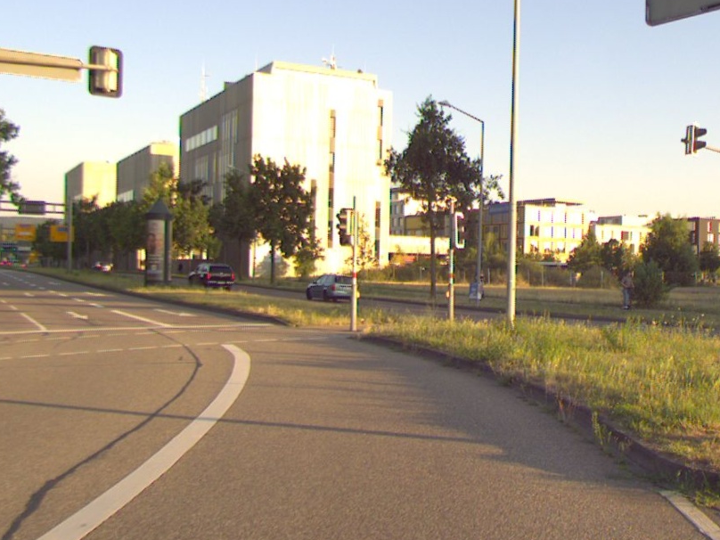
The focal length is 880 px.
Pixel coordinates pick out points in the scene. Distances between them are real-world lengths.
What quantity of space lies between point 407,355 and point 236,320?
40.1 feet

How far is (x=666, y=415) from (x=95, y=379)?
8879 millimetres

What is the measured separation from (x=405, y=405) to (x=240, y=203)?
6857 centimetres

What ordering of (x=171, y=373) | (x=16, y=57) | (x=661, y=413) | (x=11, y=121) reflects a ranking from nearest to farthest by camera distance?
1. (x=661, y=413)
2. (x=171, y=373)
3. (x=16, y=57)
4. (x=11, y=121)

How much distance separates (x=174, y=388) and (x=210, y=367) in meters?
2.48

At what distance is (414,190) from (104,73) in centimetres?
3591

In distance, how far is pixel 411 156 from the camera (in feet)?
159

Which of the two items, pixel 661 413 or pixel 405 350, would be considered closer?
pixel 661 413

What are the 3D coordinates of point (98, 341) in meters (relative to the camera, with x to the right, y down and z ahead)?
(-5.50, 1.51, 20.36)

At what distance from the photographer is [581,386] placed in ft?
33.4

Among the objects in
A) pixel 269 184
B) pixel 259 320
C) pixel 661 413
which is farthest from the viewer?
pixel 269 184

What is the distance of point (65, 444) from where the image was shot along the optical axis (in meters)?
8.68

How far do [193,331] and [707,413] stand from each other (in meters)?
17.7

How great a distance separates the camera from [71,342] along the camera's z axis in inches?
803

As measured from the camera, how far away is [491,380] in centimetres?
1246

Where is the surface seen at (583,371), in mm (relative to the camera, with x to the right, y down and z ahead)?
(2778, 1219, 10729)

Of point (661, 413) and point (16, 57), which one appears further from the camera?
point (16, 57)

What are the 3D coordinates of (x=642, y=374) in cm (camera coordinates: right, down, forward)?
(341, 122, 1030)

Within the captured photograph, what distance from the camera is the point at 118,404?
36.8ft

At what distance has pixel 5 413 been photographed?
34.9 ft

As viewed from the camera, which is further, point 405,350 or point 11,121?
point 11,121

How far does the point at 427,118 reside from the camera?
50.9 meters

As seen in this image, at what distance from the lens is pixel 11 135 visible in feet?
196
